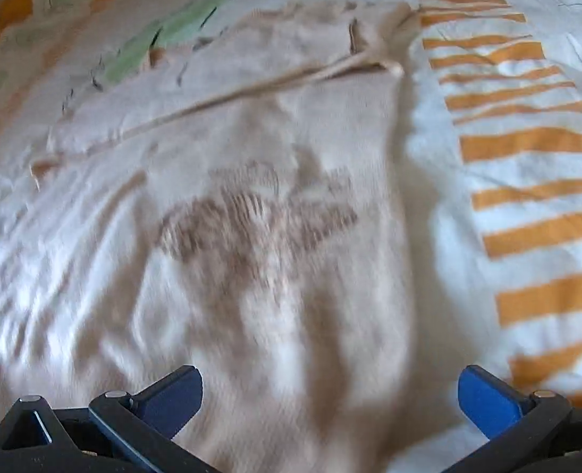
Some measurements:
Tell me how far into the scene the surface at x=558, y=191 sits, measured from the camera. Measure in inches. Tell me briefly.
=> Seen from the camera, the surface at x=558, y=191 lies at a depth of 6.6 in.
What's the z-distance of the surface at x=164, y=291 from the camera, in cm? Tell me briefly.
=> In camera coordinates, the surface at x=164, y=291 has a depth of 20.1 cm.
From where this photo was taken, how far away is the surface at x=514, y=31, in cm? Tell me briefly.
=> Along the camera's viewing axis, the surface at x=514, y=31 is 26.1 cm out.
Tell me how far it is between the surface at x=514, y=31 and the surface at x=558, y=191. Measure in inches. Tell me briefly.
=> Measured point to point, the surface at x=514, y=31 and the surface at x=558, y=191 are 7.2 in apart.
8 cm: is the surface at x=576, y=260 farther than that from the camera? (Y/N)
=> Y
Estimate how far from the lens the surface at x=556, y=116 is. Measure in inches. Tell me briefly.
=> The surface at x=556, y=116 has a depth from the camera of 7.7 in.
